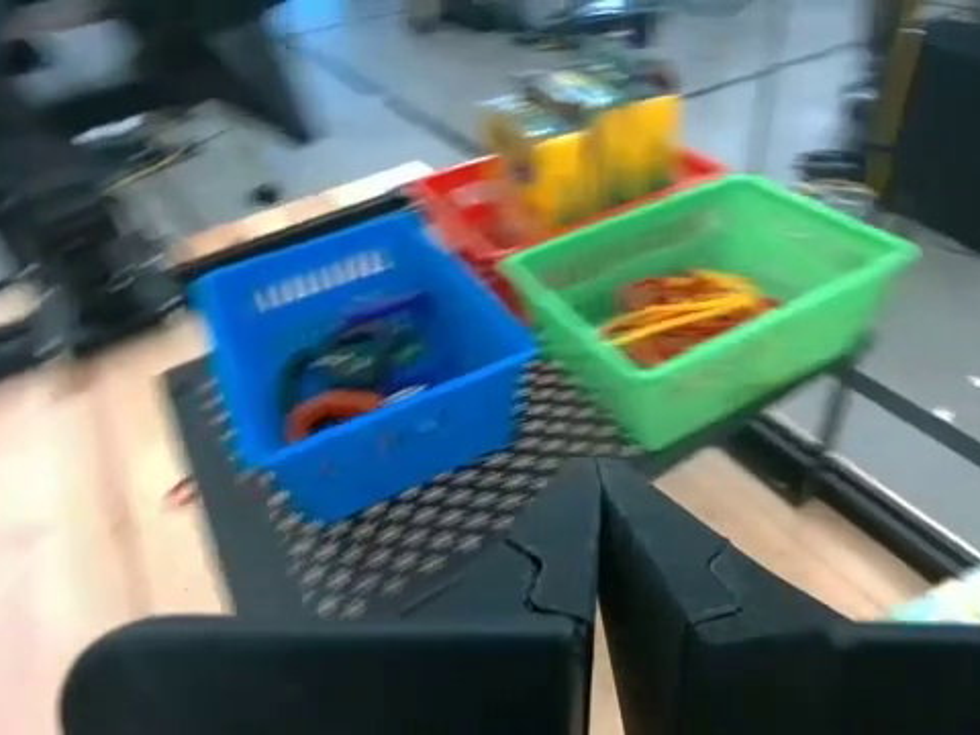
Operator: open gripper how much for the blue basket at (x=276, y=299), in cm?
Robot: 11.3 centimeters
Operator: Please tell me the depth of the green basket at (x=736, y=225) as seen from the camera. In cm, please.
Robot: 36.8 centimeters
